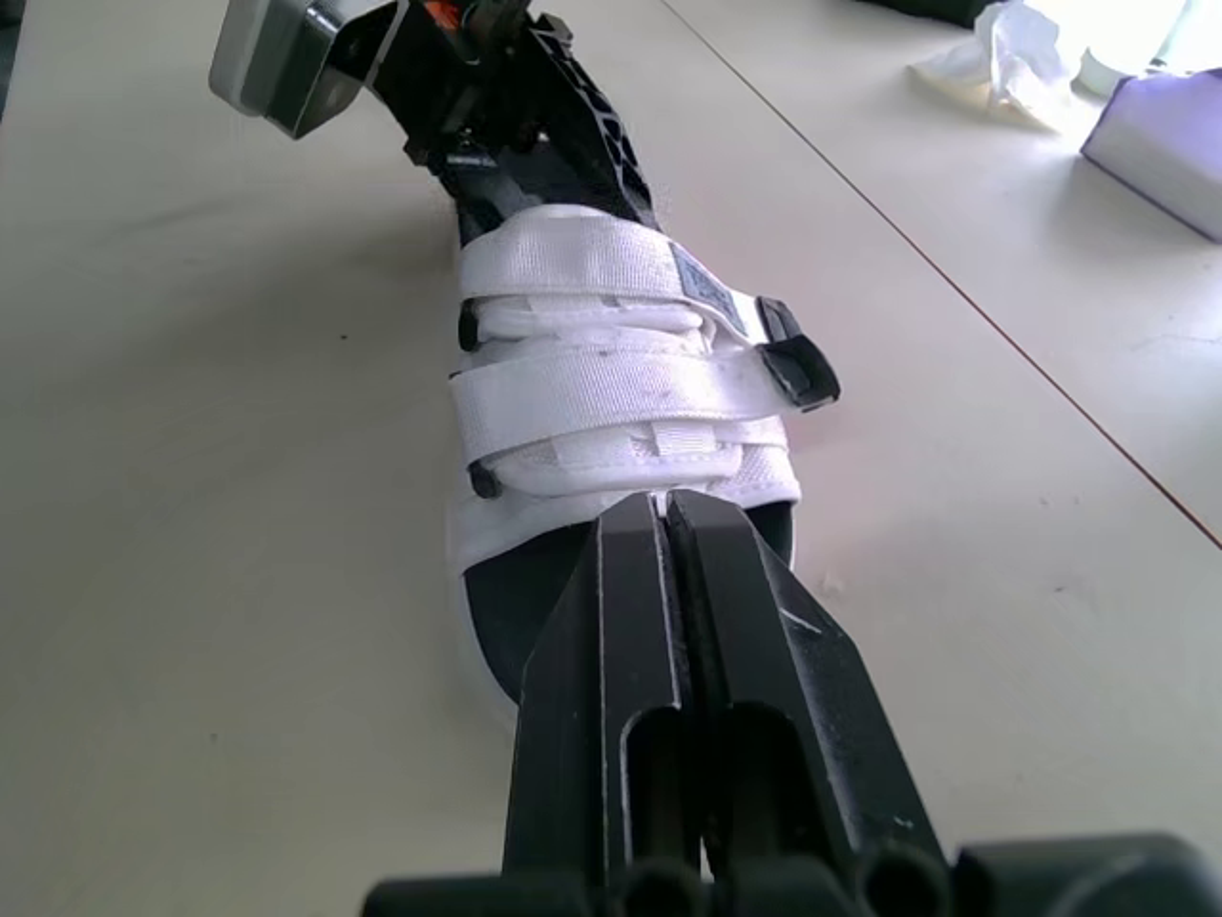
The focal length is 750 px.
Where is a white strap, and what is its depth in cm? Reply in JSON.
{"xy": [531, 400], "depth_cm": 19.2}
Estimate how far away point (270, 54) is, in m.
0.200
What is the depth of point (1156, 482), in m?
0.295
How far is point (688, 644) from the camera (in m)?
0.068
